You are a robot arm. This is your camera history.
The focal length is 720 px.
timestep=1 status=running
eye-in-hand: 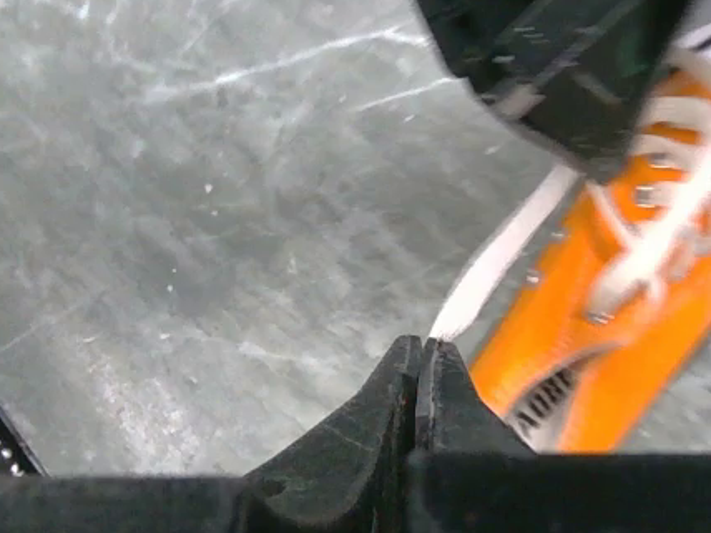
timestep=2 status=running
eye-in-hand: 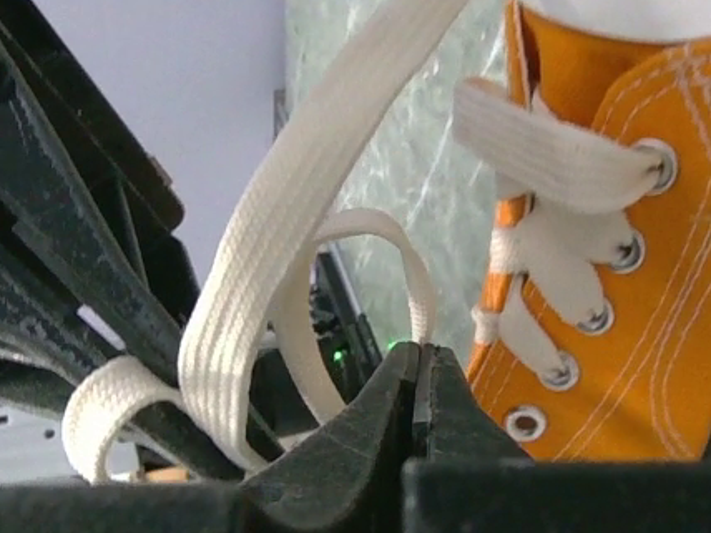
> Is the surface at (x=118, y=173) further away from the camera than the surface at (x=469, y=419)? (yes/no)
yes
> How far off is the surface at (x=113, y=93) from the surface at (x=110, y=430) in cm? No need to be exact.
57cm
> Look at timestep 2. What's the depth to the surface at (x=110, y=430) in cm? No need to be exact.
12cm
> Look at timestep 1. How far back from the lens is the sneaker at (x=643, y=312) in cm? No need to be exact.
24cm
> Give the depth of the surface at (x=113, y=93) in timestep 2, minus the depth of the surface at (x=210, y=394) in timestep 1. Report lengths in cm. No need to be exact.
34cm
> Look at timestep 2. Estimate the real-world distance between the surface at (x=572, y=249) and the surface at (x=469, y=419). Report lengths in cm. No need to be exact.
5cm
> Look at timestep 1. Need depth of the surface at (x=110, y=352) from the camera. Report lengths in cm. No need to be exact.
31cm
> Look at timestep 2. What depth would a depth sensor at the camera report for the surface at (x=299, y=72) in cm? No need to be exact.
59cm
